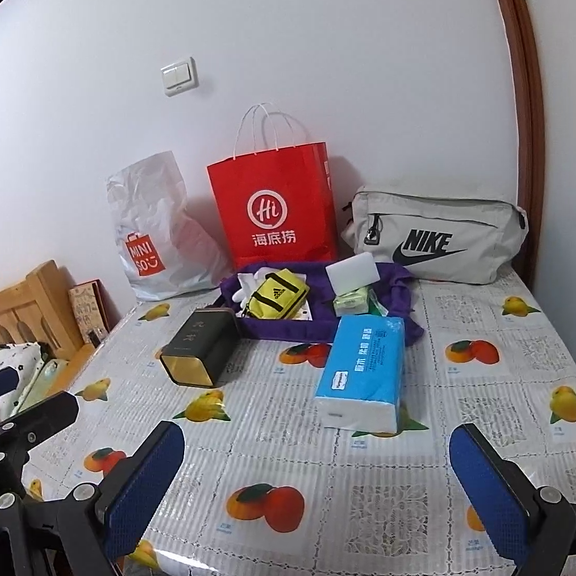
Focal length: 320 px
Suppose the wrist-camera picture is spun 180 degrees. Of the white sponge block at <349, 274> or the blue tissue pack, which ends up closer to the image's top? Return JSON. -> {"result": "the blue tissue pack"}
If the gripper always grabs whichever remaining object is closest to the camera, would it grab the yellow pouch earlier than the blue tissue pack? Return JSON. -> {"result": "no"}
